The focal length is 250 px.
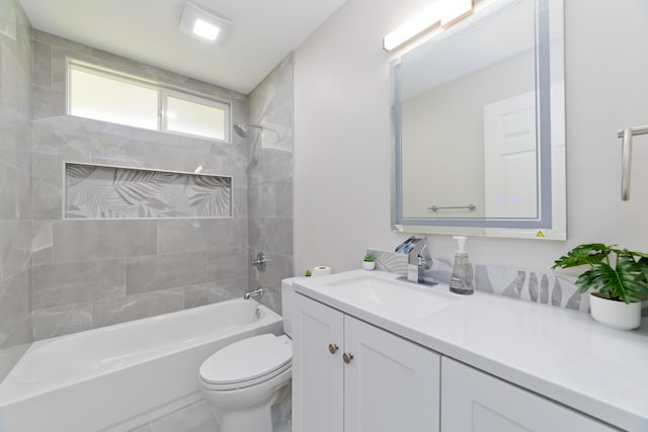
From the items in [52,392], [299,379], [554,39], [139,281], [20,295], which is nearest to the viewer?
[554,39]

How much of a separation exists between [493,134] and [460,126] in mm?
139

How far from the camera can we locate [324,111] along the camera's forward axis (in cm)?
172

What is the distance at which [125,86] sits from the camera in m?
2.20

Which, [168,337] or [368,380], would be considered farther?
[168,337]

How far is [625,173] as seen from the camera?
0.60 meters

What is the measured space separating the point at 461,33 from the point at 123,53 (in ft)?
8.29

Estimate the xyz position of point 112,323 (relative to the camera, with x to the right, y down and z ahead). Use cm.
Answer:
(-171, 87, 204)

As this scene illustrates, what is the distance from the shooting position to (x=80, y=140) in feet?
6.31

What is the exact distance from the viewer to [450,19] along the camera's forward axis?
105 cm

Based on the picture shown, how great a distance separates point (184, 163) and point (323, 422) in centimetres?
231

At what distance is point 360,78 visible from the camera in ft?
4.78

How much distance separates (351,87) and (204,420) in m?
2.25

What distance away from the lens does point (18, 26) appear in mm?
1525

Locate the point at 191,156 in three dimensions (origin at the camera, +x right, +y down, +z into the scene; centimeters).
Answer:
(-125, -57, 238)

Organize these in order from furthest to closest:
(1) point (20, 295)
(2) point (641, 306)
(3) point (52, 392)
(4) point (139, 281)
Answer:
(4) point (139, 281), (1) point (20, 295), (3) point (52, 392), (2) point (641, 306)

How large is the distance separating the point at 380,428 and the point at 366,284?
0.54m

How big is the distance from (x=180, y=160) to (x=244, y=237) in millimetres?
959

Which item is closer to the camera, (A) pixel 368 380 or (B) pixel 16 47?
(A) pixel 368 380

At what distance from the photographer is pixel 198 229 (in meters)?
2.44

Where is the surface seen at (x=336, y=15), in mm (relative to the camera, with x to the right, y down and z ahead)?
(82, -1306, 1637)

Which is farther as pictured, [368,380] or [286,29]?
[286,29]

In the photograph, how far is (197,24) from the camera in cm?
171
